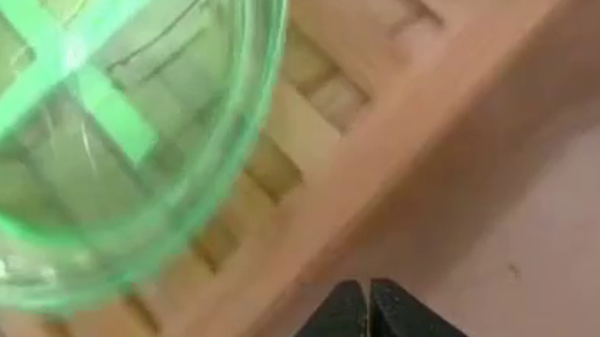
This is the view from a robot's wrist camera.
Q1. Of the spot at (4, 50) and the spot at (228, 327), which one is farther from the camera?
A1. spot at (4, 50)

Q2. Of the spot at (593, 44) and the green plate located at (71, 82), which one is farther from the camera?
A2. green plate located at (71, 82)

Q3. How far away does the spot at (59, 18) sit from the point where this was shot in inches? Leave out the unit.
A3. 7.4

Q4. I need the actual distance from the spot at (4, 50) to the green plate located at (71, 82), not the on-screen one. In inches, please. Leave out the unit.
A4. 1.2

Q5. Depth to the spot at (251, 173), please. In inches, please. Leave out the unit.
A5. 6.5

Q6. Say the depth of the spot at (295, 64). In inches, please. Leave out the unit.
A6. 6.5

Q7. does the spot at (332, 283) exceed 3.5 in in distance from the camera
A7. Yes

